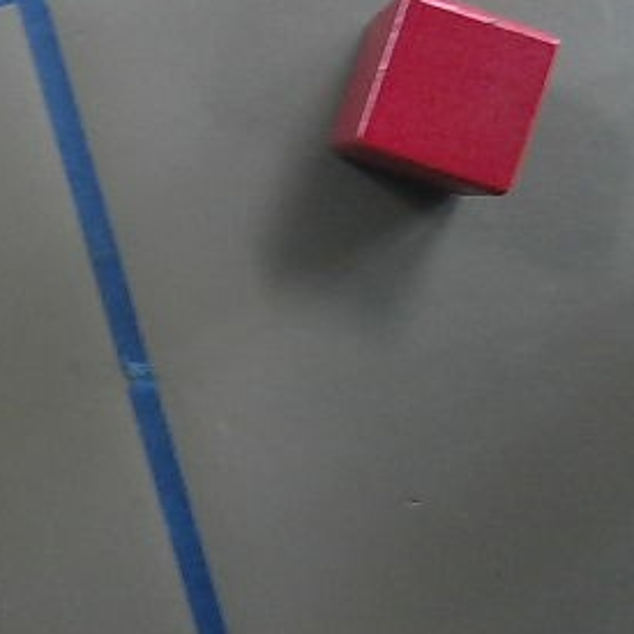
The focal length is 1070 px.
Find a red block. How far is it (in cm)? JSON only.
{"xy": [448, 84], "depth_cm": 31.1}
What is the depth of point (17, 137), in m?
0.352
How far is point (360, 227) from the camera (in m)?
0.358
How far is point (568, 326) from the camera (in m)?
0.362
